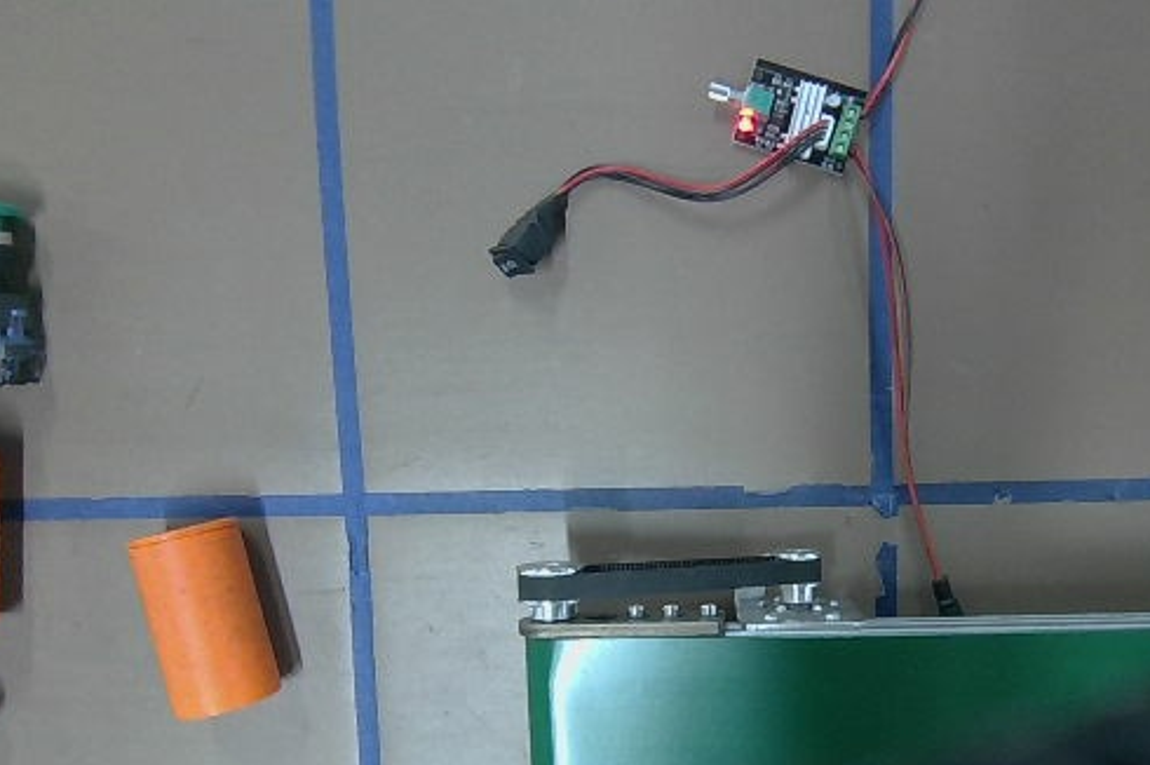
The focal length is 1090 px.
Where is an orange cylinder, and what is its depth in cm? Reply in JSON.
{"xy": [205, 613], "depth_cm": 46.8}
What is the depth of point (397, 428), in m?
0.49
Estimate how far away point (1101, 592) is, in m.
0.49
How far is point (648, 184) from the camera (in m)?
0.47
